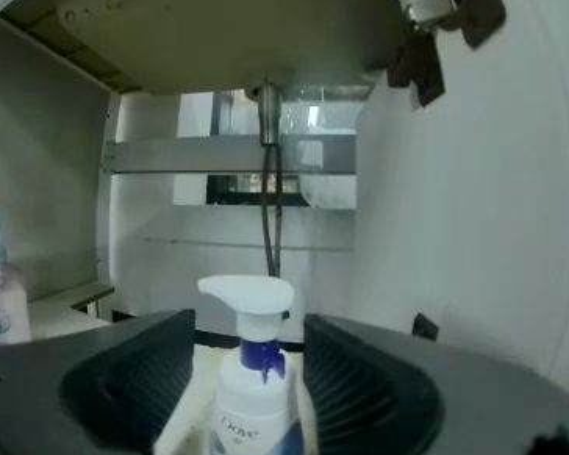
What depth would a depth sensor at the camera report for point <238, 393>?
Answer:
The range from the camera to point <238, 393> is 4.4 inches.
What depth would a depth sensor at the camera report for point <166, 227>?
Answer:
In camera coordinates, point <166, 227> has a depth of 21.8 inches.
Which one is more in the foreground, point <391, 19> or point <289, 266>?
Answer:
Of point <391, 19> and point <289, 266>, the camera is closer to point <391, 19>.
